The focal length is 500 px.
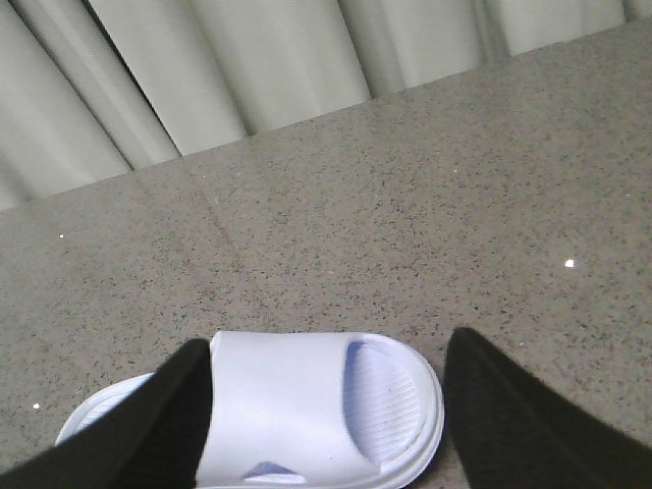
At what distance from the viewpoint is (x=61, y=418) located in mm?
368

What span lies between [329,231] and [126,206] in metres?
0.300

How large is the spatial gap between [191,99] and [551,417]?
1.999 feet

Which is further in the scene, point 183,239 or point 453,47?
point 453,47

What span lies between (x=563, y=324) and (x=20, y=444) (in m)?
0.378

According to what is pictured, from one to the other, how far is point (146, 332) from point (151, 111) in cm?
33.4

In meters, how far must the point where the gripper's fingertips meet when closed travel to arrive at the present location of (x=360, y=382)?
0.176

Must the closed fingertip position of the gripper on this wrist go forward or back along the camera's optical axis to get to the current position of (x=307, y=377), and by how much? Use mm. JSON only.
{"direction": "forward", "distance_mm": 153}

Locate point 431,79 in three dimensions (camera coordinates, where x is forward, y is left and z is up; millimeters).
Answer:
(597, -121, 184)

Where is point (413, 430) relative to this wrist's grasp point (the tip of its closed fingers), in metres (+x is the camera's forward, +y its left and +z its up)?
(0.130, -0.040, -0.065)

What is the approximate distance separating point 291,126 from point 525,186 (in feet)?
1.054

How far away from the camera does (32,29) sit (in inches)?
23.17

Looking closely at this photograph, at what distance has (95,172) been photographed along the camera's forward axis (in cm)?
68.8

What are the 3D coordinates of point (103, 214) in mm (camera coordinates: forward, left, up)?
(609, 275, 24)

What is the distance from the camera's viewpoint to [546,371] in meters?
0.276

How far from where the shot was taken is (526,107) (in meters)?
0.486

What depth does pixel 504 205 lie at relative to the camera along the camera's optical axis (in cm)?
38.9

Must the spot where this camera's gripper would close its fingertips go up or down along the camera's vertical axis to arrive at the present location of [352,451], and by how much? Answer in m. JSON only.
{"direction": "down", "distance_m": 0.072}

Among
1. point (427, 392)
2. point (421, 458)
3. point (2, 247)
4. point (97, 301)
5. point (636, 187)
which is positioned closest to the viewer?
point (421, 458)

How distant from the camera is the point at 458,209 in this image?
404 millimetres

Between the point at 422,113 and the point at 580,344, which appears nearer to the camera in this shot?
the point at 580,344

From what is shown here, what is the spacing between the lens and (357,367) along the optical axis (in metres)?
0.292

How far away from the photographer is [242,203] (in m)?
0.523

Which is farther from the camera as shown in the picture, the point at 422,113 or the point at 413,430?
the point at 422,113

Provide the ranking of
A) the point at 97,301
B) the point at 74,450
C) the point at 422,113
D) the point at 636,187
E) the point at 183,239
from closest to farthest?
the point at 74,450, the point at 636,187, the point at 97,301, the point at 183,239, the point at 422,113

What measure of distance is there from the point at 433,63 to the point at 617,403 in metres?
0.439

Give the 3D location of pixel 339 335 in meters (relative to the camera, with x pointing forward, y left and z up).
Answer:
(0.298, -0.006, -0.061)
